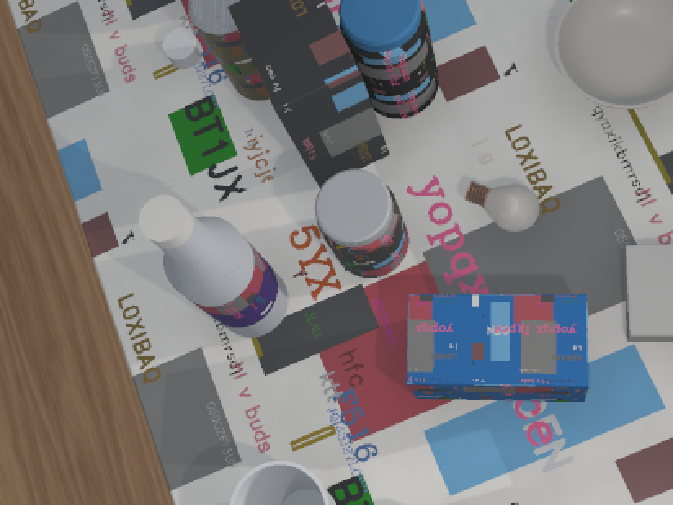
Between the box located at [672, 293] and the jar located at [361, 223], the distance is 24 centimeters.
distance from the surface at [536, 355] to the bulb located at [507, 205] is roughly 13 centimeters
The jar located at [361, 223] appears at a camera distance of 79 centimeters.
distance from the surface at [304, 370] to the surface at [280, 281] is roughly 7 centimeters
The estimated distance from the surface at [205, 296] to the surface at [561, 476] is 30 centimeters.
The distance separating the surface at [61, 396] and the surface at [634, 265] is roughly 96 centimeters.
